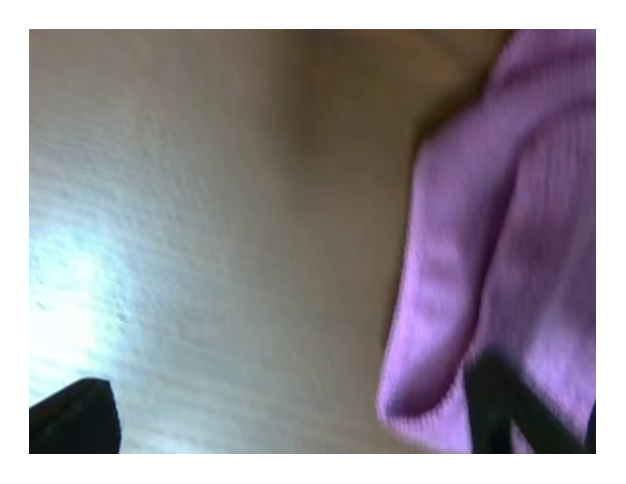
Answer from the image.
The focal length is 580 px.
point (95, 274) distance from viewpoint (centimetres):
21.0
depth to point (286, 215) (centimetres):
21.2
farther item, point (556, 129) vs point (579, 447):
point (556, 129)
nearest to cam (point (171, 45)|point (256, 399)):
point (171, 45)
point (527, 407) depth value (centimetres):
13.3
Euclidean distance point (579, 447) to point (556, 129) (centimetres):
10.9
